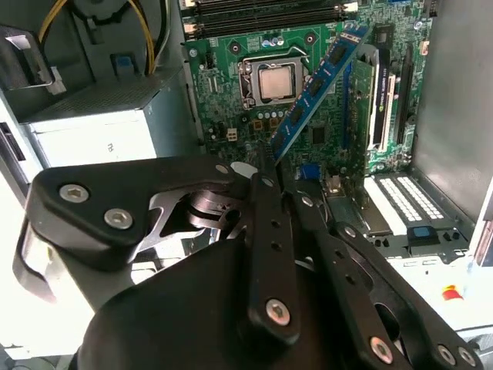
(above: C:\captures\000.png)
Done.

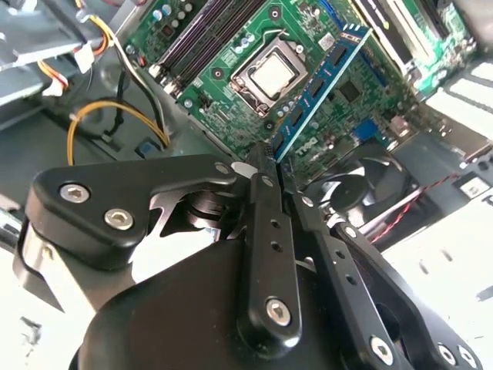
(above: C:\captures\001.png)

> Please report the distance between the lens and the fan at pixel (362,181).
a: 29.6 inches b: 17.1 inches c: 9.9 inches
c
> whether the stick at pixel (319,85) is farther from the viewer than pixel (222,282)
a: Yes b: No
a
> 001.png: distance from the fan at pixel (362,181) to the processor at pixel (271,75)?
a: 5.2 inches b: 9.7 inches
a
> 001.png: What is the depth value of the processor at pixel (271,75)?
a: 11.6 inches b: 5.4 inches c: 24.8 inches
a
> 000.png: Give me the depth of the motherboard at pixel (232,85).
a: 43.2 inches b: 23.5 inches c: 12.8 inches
c
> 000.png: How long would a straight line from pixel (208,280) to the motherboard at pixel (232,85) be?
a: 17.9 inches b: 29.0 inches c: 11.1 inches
c
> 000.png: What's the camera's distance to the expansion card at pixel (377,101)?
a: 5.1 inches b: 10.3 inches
b
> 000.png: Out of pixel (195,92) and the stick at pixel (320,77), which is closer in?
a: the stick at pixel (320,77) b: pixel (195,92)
a
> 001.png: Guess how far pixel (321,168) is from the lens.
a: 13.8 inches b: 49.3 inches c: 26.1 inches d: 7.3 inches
a
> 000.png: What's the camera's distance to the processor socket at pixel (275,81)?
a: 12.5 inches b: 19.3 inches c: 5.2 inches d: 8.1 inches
a
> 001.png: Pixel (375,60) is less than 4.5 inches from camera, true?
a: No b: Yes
a
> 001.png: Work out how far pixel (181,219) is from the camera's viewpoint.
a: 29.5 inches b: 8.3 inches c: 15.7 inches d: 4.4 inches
d
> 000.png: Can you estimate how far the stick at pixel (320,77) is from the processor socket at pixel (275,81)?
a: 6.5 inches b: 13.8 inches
a
